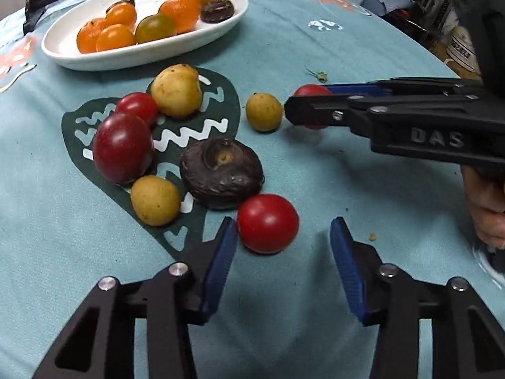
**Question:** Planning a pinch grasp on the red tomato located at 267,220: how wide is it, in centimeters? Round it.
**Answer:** Approximately 3 cm

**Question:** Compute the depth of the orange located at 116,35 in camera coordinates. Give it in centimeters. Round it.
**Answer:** Approximately 16 cm

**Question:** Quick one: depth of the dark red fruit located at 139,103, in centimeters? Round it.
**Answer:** Approximately 14 cm

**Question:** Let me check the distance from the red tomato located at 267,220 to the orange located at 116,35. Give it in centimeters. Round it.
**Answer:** Approximately 20 cm

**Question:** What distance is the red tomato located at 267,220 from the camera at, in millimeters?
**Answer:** Approximately 111 mm

